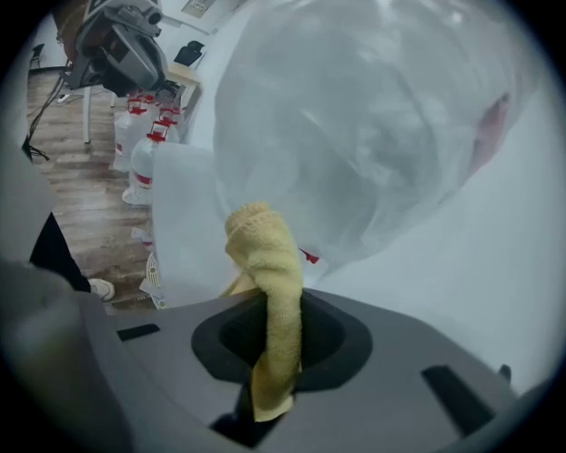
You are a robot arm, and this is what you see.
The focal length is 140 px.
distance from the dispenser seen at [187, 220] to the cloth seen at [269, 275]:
10 centimeters.
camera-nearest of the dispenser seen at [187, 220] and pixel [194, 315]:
Pixel [194, 315].
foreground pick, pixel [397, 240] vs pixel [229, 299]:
Pixel [229, 299].
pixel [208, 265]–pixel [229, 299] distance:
6 centimeters.
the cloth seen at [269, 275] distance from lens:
8 centimeters.
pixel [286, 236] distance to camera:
8 centimeters.
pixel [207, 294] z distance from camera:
10 centimeters.
